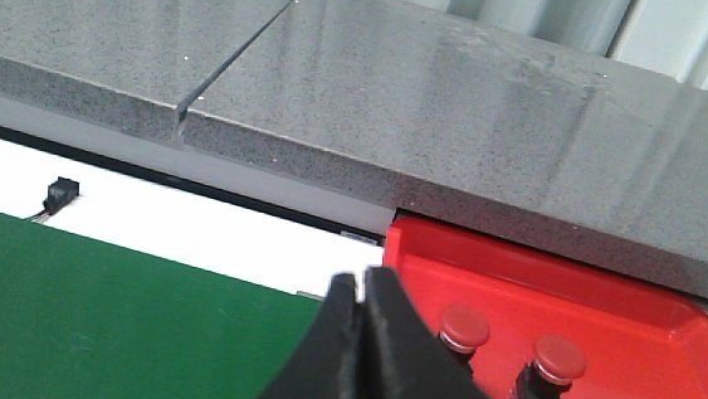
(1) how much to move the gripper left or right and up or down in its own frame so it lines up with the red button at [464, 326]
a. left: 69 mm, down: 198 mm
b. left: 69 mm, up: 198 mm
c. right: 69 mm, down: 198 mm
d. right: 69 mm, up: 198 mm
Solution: c
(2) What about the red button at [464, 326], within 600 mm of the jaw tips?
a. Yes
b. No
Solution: a
